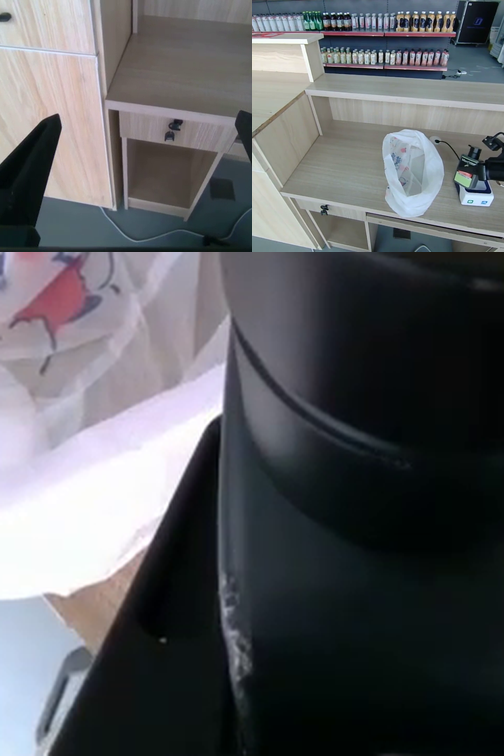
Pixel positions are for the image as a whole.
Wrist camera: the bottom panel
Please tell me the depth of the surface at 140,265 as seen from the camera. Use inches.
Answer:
11.6 inches
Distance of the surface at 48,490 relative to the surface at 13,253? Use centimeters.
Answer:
15.1 centimeters
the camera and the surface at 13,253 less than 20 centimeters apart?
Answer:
no
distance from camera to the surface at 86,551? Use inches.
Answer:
10.0 inches
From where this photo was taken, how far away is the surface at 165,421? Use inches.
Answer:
8.1 inches
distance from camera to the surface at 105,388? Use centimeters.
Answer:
29.2 centimeters
